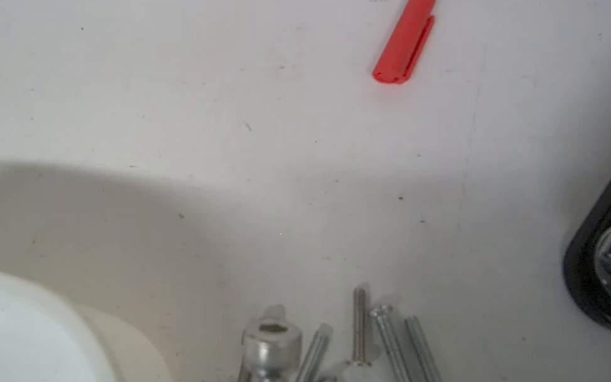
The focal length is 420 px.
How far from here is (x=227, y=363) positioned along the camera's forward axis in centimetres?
16.5

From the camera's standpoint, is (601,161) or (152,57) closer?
(601,161)

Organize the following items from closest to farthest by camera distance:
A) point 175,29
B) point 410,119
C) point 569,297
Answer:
point 569,297, point 410,119, point 175,29

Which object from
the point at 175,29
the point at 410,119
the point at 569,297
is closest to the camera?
the point at 569,297

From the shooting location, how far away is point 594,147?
0.18 m

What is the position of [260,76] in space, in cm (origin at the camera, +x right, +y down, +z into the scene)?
(-2.2, -4.9, 19.6)

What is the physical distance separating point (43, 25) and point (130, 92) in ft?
0.23

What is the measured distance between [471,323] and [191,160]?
0.13m

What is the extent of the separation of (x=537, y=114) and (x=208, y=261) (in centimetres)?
14.4

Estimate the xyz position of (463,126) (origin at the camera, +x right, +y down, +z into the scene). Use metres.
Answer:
(0.063, -0.025, 0.183)

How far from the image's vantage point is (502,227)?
0.564ft

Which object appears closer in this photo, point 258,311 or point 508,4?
point 258,311

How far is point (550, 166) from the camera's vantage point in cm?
17.6

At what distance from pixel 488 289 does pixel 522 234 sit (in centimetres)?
2.4

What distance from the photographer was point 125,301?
0.17 m

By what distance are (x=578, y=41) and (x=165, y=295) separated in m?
0.20

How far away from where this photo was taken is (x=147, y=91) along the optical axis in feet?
0.65

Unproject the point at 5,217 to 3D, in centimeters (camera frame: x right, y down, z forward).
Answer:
(-14.5, 1.2, 18.7)

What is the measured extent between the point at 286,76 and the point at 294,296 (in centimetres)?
9.2

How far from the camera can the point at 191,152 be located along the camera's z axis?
0.19 meters

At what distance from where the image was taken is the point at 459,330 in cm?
16.4

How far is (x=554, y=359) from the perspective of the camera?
160 millimetres
